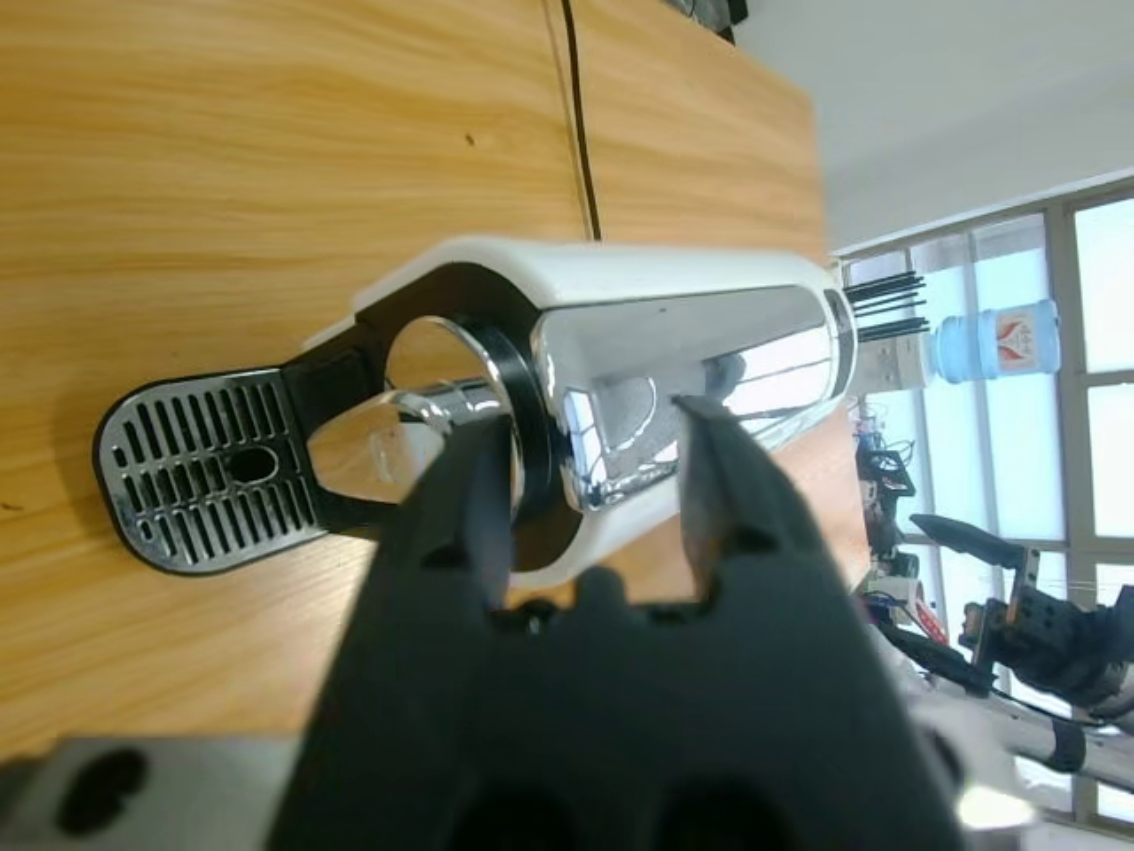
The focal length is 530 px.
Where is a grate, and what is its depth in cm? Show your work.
Pixel: (202, 465)
Edge pixels: (175, 380), (237, 565)
Apparent span = √((237 - 175)² + (565 - 380)²) = 195 px
Physical span ≈ 8.3 cm
Depth = focal length × physical span / apparent span = 530 × 8.3 / 195 = 22.6 cm
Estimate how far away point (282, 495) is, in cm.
24.9
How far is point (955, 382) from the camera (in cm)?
210.7
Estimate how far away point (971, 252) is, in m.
2.190
